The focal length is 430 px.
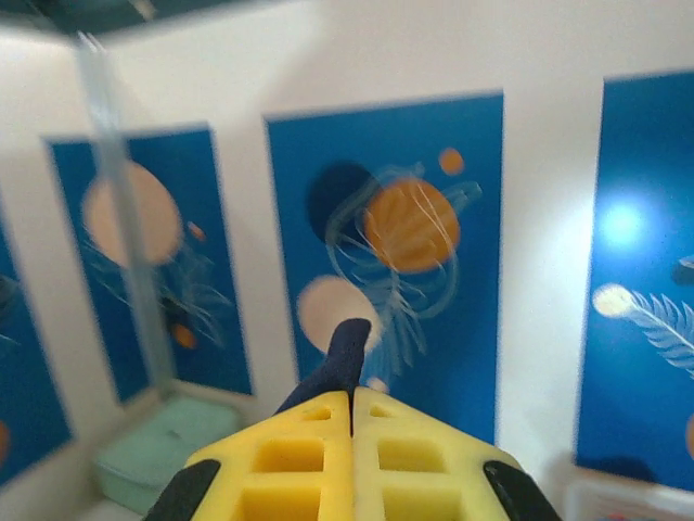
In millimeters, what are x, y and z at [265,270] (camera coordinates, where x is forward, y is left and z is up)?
(874, 163, -21)

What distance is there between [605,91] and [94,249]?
0.980 metres

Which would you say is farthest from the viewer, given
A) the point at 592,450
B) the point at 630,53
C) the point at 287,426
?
the point at 592,450

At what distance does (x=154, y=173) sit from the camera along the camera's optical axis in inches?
36.31

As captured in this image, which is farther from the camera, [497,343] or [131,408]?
[131,408]

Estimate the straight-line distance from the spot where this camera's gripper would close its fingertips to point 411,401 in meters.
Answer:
0.772

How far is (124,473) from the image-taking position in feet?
2.775

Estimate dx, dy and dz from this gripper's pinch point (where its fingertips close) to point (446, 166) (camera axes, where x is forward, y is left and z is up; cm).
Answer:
(57.1, -15.7, 18.0)

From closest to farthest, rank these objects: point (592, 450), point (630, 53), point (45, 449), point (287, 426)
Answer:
point (287, 426), point (630, 53), point (592, 450), point (45, 449)

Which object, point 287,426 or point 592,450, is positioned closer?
point 287,426

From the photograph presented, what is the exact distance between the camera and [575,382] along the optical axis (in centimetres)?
67.7

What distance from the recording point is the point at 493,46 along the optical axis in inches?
23.24

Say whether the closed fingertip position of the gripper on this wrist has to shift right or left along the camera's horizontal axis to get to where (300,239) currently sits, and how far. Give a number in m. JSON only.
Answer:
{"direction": "left", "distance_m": 0.085}

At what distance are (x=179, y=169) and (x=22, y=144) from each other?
10.87 inches

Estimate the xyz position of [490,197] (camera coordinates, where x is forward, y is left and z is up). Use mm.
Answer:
(649, -222, 97)

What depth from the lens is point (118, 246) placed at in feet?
3.197

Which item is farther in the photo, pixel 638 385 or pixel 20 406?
pixel 20 406

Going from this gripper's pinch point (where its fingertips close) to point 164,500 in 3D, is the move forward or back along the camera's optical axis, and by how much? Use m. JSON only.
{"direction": "back", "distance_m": 0.040}

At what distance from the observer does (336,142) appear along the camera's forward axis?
72.8 cm

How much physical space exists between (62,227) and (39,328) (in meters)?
0.204

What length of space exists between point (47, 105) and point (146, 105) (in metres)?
0.179

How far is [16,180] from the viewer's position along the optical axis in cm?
78.1

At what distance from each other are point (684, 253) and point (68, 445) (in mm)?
1159

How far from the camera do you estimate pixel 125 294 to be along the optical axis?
995 millimetres

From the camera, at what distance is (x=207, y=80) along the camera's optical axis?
798 mm

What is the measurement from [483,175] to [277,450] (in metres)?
0.635

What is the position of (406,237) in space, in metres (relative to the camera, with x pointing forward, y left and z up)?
(0.726, -0.104, 0.040)
